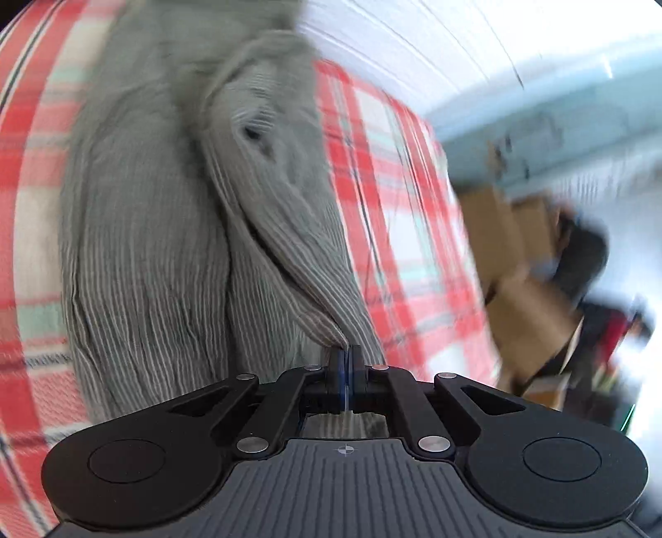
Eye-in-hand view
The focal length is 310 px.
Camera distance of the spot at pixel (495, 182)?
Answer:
117 cm from the camera.
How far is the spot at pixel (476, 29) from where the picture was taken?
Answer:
Somewhere near 43 cm.
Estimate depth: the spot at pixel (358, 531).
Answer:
4 cm.
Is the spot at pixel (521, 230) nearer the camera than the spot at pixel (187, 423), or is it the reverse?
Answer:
That's the spot at pixel (187, 423).
